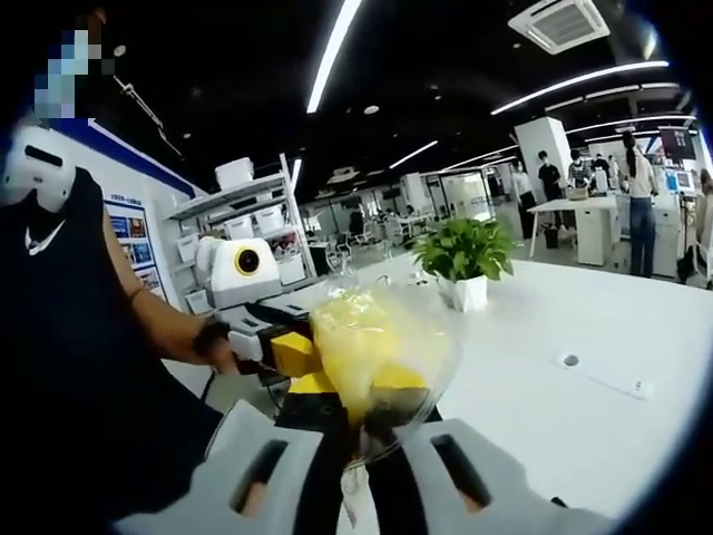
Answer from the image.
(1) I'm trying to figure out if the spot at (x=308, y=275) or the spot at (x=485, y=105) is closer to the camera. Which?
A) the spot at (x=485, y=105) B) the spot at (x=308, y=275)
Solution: B
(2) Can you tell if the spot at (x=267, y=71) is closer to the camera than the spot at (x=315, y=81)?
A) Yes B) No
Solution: A
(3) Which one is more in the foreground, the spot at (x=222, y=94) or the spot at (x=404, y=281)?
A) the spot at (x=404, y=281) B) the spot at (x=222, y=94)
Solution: A
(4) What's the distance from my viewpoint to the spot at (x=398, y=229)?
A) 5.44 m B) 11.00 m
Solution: A
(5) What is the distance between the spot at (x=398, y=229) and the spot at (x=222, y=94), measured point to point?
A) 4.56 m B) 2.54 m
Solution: A
